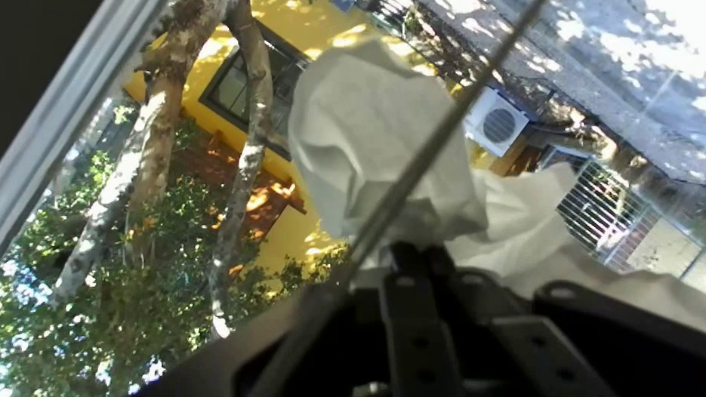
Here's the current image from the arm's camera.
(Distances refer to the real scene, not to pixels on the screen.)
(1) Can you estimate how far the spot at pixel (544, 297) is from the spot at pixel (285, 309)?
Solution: roughly 6 cm
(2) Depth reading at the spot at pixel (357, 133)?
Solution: It's about 15 cm away.
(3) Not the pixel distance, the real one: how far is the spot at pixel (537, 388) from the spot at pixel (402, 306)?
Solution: Just about 3 cm.
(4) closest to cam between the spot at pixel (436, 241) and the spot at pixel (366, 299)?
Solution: Going with the spot at pixel (366, 299).
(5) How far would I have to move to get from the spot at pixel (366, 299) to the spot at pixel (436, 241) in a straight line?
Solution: That's roughly 3 cm.
